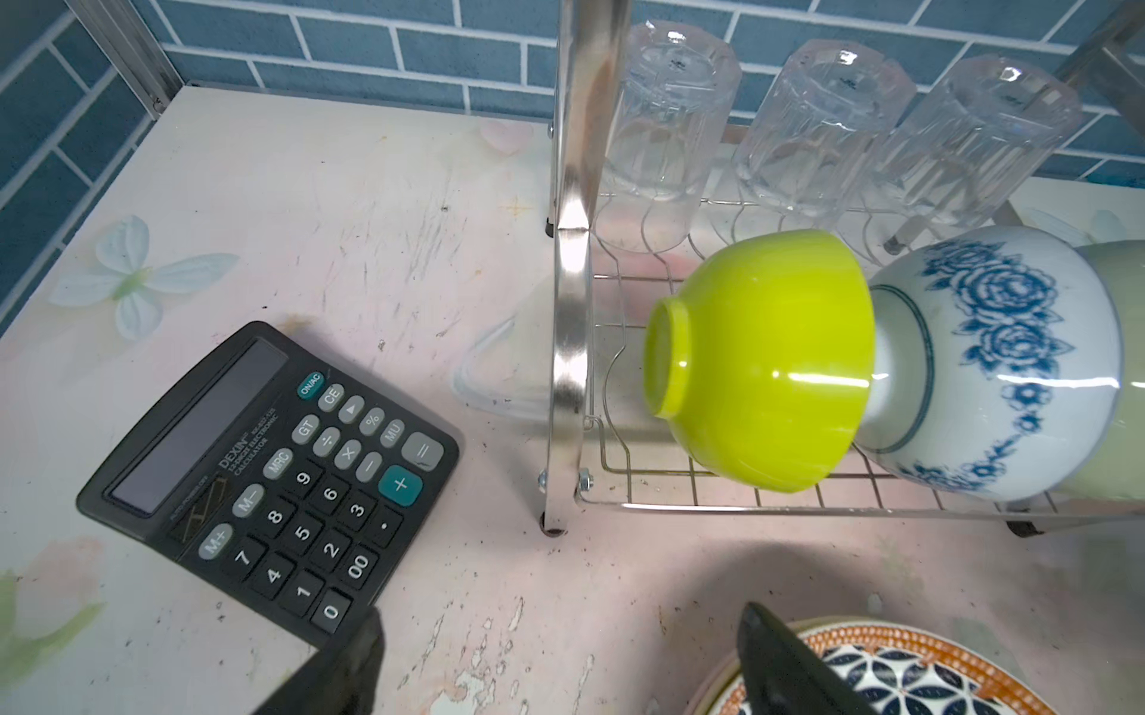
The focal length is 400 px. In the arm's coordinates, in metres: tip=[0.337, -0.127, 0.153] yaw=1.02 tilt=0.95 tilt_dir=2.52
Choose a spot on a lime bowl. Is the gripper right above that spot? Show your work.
Lime bowl: at (767, 358)
Spot straight below the gripper: (525, 619)
Error right in the image ≈ 0.075 m
Error up in the image ≈ 0.073 m
Image right, in the arm's axes = (cos(yaw), sin(yaw)) = (cos(1.02), sin(1.02)) = (0.523, 0.852)
Image up, in the arm's axes = (-sin(yaw), cos(yaw)) = (-0.852, 0.523)
Move = error right * image right + error up * image up = 0.075 * (0.523, 0.852) + 0.073 * (-0.852, 0.523) = (-0.023, 0.102) m
Target = tip + move = (0.337, -0.127) + (-0.023, 0.102) = (0.314, -0.025) m
Distance to move = sqrt((-0.023)^2 + 0.102^2) = 0.105 m
Lined up (within 0.02 m)? 0.105 >= 0.02, so no
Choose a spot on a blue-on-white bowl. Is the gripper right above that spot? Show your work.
Blue-on-white bowl: at (1003, 358)
Spot straight below the gripper: (525, 619)
Error right in the image ≈ 0.164 m
Error up in the image ≈ 0.077 m
Image right, in the arm's axes = (cos(yaw), sin(yaw)) = (cos(1.02), sin(1.02)) = (0.523, 0.852)
Image up, in the arm's axes = (-sin(yaw), cos(yaw)) = (-0.852, 0.523)
Move = error right * image right + error up * image up = 0.164 * (0.523, 0.852) + 0.077 * (-0.852, 0.523) = (0.020, 0.180) m
Target = tip + move = (0.337, -0.127) + (0.020, 0.180) = (0.357, 0.053) m
Distance to move = sqrt(0.020^2 + 0.180^2) = 0.181 m
Lined up (within 0.02 m)? 0.181 >= 0.02, so no
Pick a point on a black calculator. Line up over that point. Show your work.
Black calculator: at (272, 472)
Spot straight below the gripper: (525, 619)
Error right in the image ≈ -0.142 m
Error up in the image ≈ 0.068 m
Image right, in the arm's axes = (cos(yaw), sin(yaw)) = (cos(1.02), sin(1.02)) = (0.523, 0.852)
Image up, in the arm's axes = (-sin(yaw), cos(yaw)) = (-0.852, 0.523)
Move = error right * image right + error up * image up = -0.142 * (0.523, 0.852) + 0.068 * (-0.852, 0.523) = (-0.132, -0.085) m
Target = tip + move = (0.337, -0.127) + (-0.132, -0.085) = (0.205, -0.212) m
Distance to move = sqrt((-0.132)^2 + (-0.085)^2) = 0.157 m
Lined up before the move (within 0.02 m)? 0.157 >= 0.02, so no
